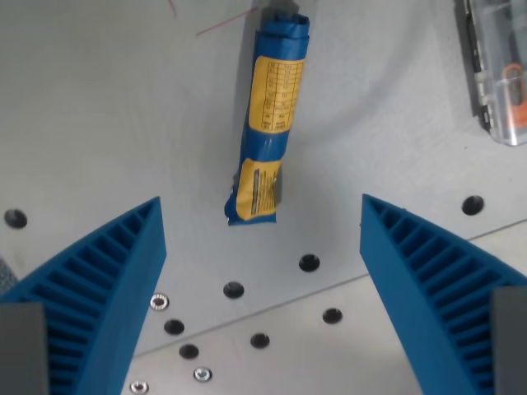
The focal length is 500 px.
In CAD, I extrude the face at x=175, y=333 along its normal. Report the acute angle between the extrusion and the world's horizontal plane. 90 degrees
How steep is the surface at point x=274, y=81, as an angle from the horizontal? 18 degrees
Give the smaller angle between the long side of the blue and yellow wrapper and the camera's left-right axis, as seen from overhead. 82 degrees
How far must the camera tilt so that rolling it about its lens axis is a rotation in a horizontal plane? 25 degrees
